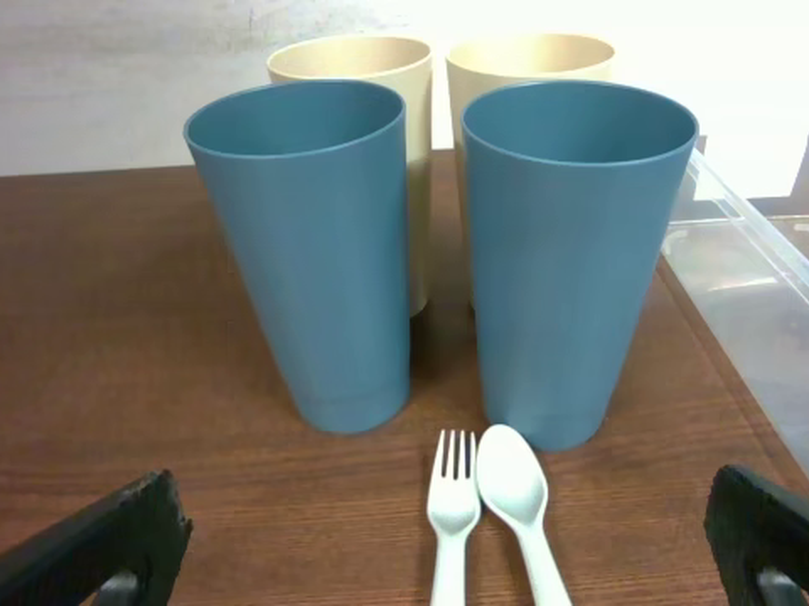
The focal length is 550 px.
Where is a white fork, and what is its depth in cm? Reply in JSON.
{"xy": [452, 490], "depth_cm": 26.8}
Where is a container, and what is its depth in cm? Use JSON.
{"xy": [774, 251], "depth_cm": 24.5}
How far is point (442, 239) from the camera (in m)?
0.459
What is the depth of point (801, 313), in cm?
23.4
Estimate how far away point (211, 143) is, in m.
0.233
